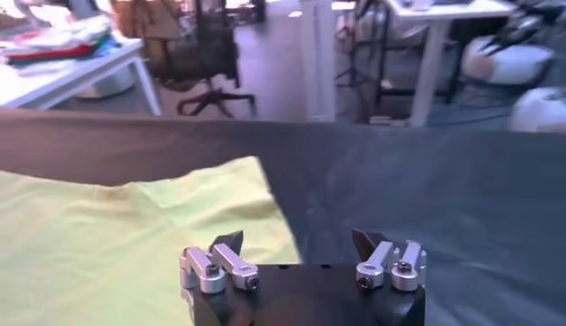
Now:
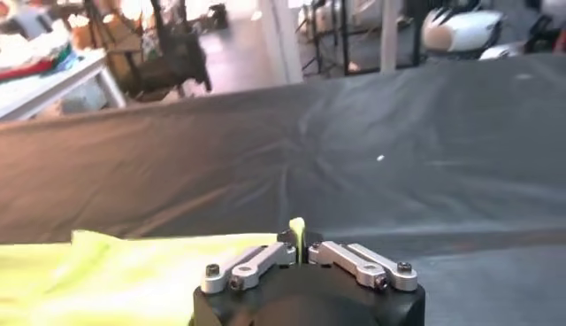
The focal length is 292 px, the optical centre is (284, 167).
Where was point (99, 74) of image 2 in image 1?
[133, 63]
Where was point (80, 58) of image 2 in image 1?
[117, 46]
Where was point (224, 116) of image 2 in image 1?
[254, 146]
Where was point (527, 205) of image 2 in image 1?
out of view
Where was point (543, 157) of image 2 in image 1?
out of view
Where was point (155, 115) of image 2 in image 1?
[181, 131]
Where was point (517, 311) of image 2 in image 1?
out of view
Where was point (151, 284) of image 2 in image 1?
out of view
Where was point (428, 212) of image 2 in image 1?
out of view
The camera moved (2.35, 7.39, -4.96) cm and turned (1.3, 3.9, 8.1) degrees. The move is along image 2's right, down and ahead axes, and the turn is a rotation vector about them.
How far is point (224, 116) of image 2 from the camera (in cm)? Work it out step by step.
In image 1: (254, 146)
Lens distortion: small
Corrected for the turn = (254, 146) rotated by (-1.3, -3.9, -8.1) degrees = (232, 158)
Disparity in y = 158 - 116 = 42 px
Pixels from centre = 158 - 167 = -9 px
Depth = (focal length × move down - pixels from centre × move ahead) / disparity = (292 × 7.39 - (-9) × (-4.96)) / 42 = (2157.88 - 44.64) / 42 = 2113.24 / 42 = 50.3 cm
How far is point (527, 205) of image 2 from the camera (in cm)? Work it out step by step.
In image 1: out of view, so can't triangulate
Estimated depth ≈ 26.0 cm
